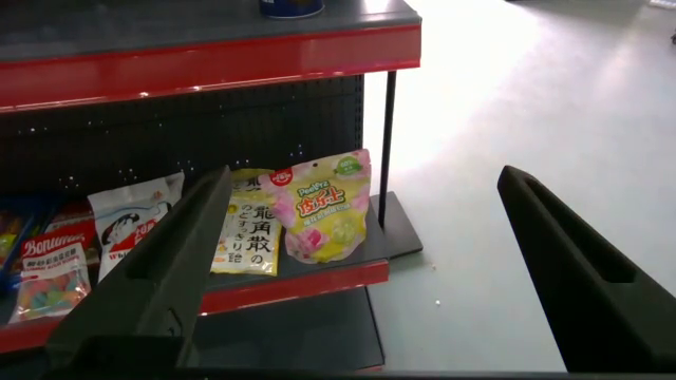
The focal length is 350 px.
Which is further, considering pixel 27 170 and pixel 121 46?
pixel 27 170

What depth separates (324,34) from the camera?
12.45 inches

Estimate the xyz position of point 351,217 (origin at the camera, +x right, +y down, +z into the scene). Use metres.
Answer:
(0.021, 0.047, 0.597)

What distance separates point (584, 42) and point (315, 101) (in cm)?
240.5

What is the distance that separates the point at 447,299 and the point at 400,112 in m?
0.998

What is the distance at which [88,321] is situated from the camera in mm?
65

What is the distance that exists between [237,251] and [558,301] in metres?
0.596

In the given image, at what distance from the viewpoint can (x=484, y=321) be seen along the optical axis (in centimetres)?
105.5

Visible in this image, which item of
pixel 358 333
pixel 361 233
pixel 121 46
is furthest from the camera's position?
pixel 358 333

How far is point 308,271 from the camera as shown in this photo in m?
0.624

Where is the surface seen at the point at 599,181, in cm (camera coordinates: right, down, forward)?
(111.0, -4.2, 148.2)

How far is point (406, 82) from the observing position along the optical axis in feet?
6.411

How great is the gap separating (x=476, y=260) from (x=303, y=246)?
32.37 inches

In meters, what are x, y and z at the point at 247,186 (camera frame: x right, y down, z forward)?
(-0.194, -0.009, 0.741)

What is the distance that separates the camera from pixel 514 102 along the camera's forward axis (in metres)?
1.819

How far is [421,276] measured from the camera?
3.802 ft

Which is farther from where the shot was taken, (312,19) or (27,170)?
(27,170)

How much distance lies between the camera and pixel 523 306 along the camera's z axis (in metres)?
1.089

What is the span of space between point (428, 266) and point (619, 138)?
4.087 feet

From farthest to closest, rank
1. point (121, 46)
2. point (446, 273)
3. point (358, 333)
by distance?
1. point (446, 273)
2. point (358, 333)
3. point (121, 46)

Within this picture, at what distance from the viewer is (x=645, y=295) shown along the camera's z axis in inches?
2.95

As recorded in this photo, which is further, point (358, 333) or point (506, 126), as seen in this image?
point (506, 126)

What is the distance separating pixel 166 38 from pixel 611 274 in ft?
1.143
